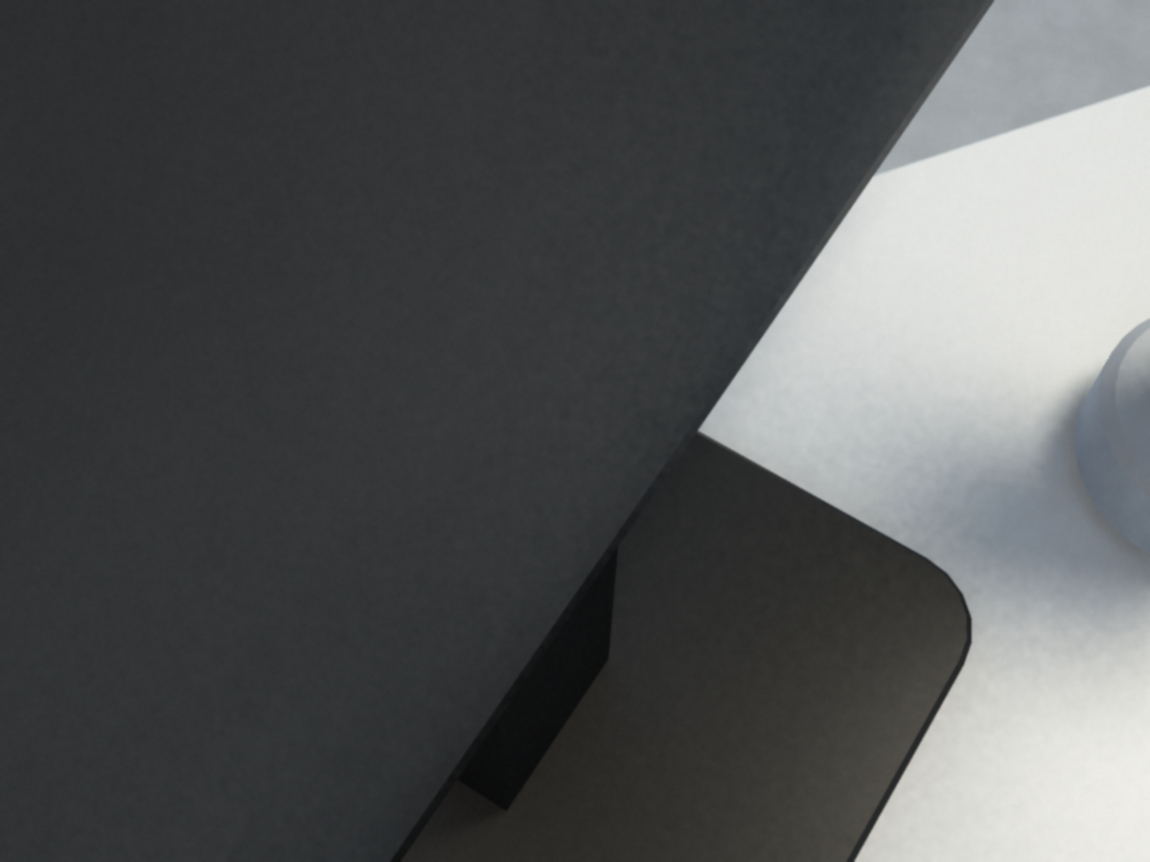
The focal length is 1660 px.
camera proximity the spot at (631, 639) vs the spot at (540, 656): spot at (540, 656)
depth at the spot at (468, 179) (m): 0.192
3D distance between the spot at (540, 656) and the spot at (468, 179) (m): 0.187
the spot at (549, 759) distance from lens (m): 0.482
